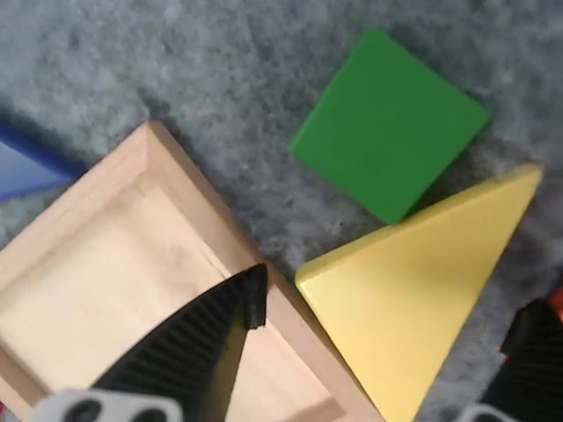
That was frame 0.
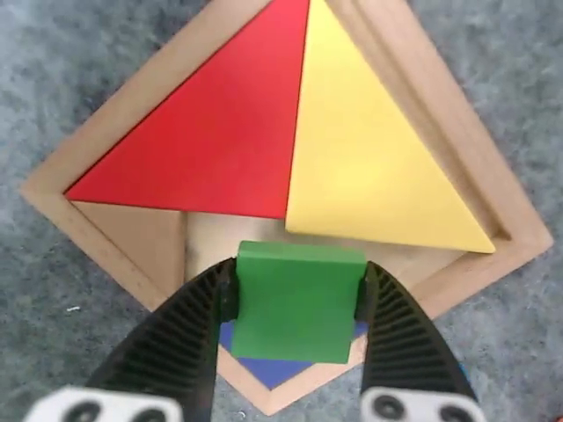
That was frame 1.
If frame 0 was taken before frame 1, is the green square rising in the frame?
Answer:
No
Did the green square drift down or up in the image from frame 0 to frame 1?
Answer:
Down
